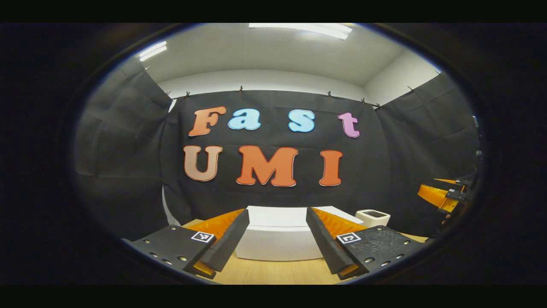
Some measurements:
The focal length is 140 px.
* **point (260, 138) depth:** 94.8 centimeters
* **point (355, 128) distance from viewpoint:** 101.8 centimeters
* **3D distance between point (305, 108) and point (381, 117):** 89.0 centimeters
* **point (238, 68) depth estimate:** 166.1 centimeters
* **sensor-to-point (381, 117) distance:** 106.7 centimeters
